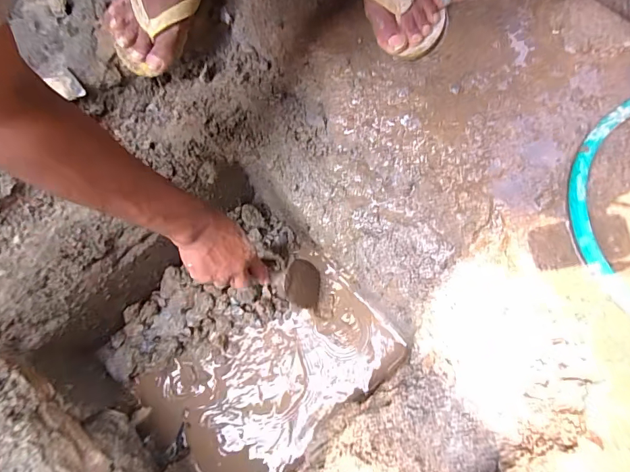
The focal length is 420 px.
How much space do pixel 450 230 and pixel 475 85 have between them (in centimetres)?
18.2

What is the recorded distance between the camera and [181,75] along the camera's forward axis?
0.63m

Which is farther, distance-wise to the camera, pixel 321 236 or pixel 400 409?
pixel 321 236

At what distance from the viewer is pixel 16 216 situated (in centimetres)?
59.1

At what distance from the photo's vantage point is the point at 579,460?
0.39 metres

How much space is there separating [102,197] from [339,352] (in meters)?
0.48

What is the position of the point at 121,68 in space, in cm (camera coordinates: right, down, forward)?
(-26.2, -23.0, 58.4)

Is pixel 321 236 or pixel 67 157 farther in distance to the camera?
pixel 321 236

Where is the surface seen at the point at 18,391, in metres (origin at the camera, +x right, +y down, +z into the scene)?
(-0.372, 0.196, 0.548)

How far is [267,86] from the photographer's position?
60.8 centimetres

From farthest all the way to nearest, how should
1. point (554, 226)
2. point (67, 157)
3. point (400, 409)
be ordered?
1. point (400, 409)
2. point (554, 226)
3. point (67, 157)

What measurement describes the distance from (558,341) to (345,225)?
0.29 metres

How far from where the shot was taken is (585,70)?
0.49 meters

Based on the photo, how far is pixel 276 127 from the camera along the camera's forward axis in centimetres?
60.2

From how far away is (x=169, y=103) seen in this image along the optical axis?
0.62 meters

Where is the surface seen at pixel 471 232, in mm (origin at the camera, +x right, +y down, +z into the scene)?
(186, -4, 479)

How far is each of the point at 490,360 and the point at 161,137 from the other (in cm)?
54.1

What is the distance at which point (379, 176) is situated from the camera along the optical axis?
55.6cm

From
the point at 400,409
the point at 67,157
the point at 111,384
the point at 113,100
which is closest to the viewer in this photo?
the point at 67,157

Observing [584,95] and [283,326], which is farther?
[283,326]

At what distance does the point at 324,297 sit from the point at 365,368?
0.14m

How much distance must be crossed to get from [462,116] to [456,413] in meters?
0.36

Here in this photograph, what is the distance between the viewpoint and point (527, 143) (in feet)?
1.57
